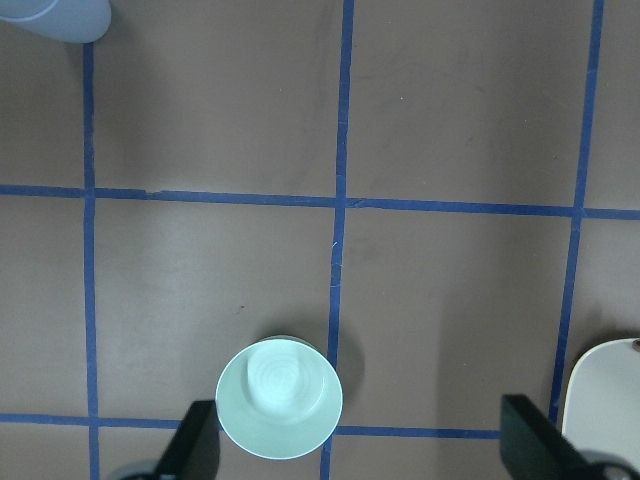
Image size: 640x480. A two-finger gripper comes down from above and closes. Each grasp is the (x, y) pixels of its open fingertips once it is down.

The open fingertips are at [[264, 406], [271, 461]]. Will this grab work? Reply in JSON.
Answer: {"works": true}

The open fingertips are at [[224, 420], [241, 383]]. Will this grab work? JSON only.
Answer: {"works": false, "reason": "slips"}

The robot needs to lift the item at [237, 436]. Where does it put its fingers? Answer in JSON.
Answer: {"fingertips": [[316, 394], [350, 399]]}

